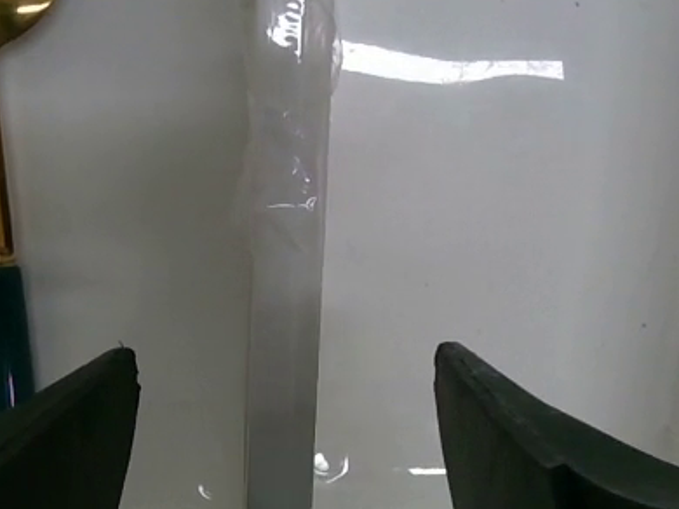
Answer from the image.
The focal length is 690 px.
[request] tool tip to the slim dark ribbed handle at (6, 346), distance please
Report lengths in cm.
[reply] Around 9 cm, I'd say.
